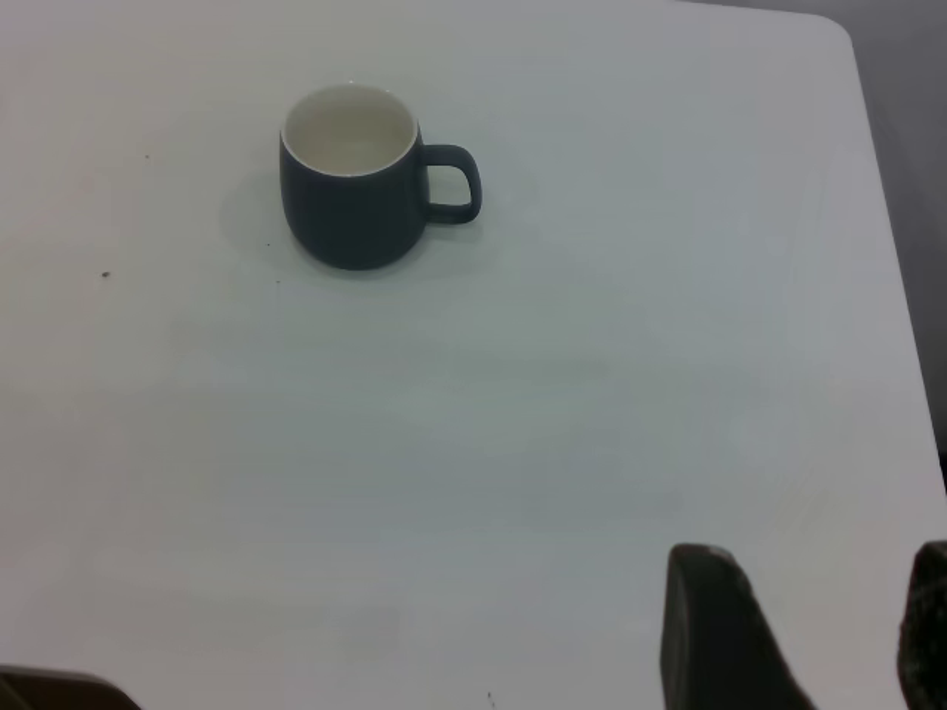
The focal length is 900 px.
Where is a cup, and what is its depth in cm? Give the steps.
Location: (357, 159)
Endpoints: (325, 87), (410, 247)
Span in pixels = √((410 - 325)² + (247 - 87)²) = 181 px
Real span ≈ 10.8 cm
Depth = focal length · real span / span in pixels = 900 · 10.8 / 181 = 53.7 cm
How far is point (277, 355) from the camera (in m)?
0.540
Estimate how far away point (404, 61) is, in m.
0.672
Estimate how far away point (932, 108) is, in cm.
86.7
